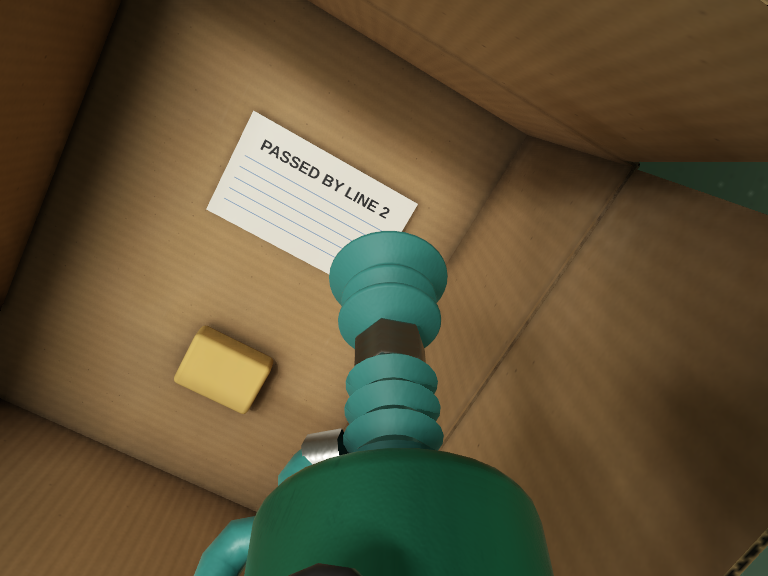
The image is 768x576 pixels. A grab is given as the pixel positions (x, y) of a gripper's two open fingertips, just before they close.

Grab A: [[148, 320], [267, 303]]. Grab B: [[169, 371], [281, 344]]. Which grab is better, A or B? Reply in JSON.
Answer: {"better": "B", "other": "slips"}

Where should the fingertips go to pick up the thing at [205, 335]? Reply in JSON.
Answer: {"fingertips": [[172, 341], [281, 385]]}

